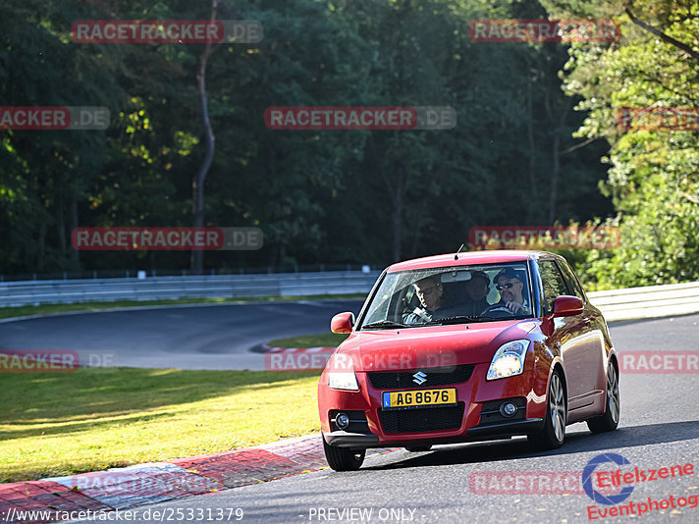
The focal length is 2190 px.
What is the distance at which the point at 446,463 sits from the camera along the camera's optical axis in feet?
58.8

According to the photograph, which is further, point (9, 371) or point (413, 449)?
point (9, 371)

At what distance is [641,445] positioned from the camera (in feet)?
58.1

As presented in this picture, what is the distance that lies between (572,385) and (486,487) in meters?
4.49

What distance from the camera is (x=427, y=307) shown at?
1950cm

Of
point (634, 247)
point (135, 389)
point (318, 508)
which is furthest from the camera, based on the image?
point (634, 247)

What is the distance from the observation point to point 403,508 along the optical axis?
14.0 meters

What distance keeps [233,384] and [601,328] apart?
61.7 ft

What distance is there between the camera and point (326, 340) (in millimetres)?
61442

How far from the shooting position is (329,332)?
67.7 metres

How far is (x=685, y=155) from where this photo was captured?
2680 inches

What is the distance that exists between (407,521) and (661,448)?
13.9 feet

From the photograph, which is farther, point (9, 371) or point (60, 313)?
point (60, 313)

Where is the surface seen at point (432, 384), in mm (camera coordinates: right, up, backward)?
(652, -961, -17246)

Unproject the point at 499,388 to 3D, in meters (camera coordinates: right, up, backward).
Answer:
(1.17, -0.99, -17.15)

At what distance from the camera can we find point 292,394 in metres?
33.2

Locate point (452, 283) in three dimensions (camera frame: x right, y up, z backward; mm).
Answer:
(917, -189, -19604)

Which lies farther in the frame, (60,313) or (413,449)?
(60,313)

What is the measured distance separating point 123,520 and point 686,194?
55.1 metres

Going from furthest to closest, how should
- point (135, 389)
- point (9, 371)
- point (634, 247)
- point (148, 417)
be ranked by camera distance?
1. point (634, 247)
2. point (9, 371)
3. point (135, 389)
4. point (148, 417)

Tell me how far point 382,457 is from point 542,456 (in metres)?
3.12

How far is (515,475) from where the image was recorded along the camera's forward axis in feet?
51.1

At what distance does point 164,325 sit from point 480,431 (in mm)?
54892
